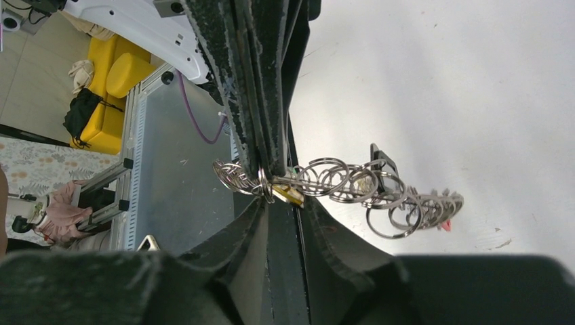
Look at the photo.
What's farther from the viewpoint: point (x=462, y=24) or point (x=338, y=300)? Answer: That's point (x=462, y=24).
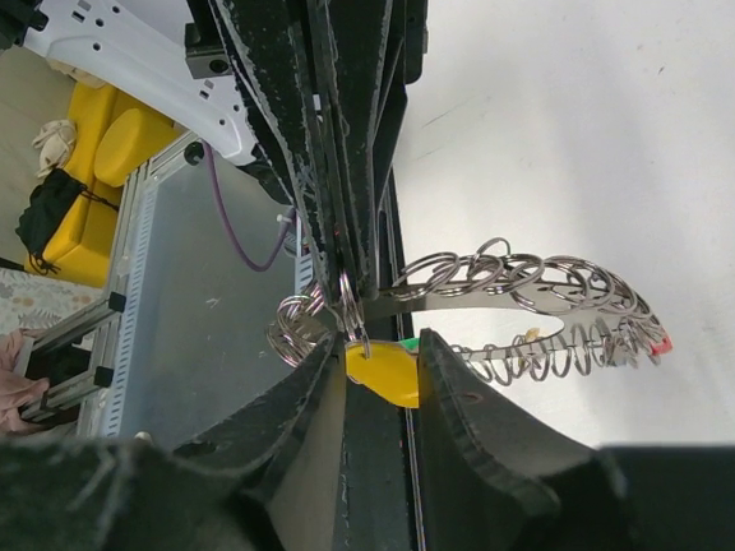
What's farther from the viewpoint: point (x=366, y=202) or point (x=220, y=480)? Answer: That's point (x=366, y=202).
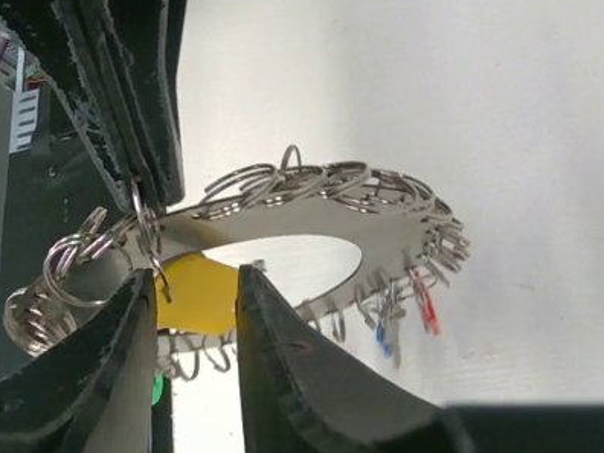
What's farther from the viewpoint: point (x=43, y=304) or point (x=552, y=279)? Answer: That's point (x=552, y=279).
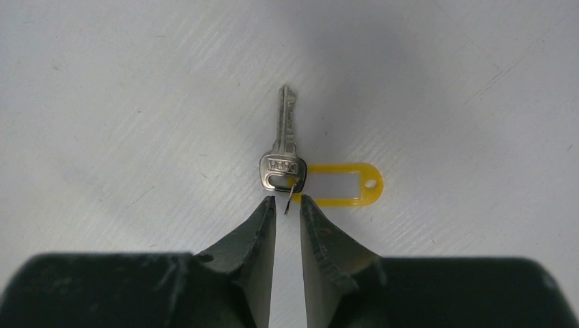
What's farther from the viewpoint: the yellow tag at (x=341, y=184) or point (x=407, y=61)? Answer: That's the yellow tag at (x=341, y=184).
